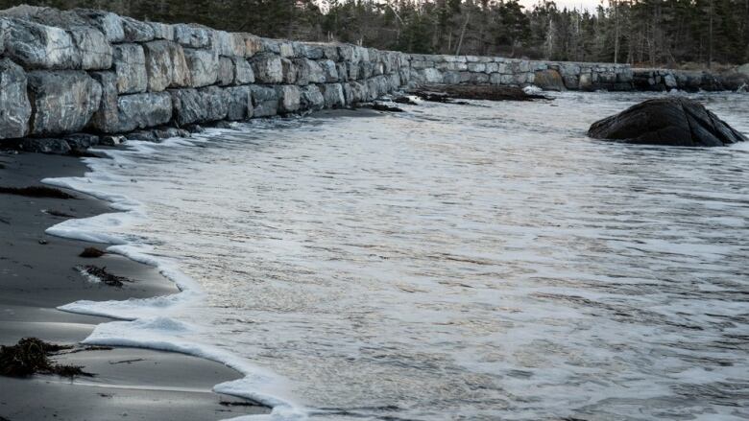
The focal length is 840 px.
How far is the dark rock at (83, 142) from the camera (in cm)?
826.6
